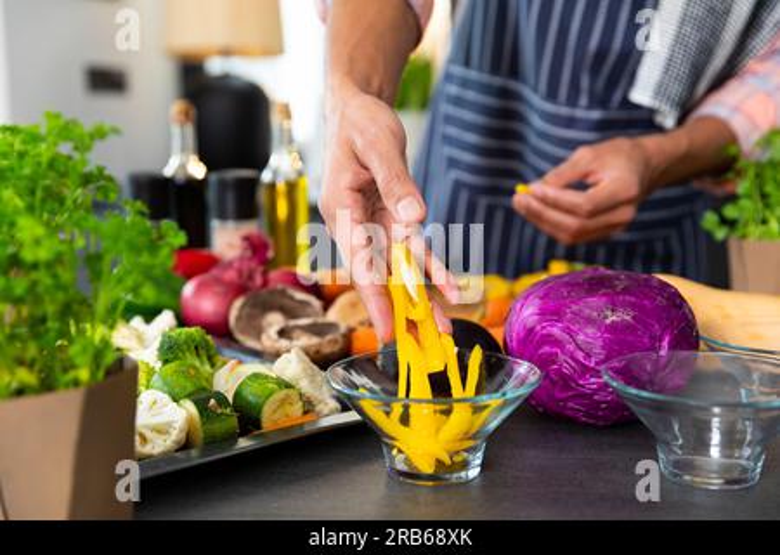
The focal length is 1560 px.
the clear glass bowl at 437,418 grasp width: 115 millimeters
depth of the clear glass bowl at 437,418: 986 millimeters
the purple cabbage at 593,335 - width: 122 millimeters
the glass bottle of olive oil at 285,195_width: 55 millimeters
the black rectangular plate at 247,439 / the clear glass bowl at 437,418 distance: 131 millimeters
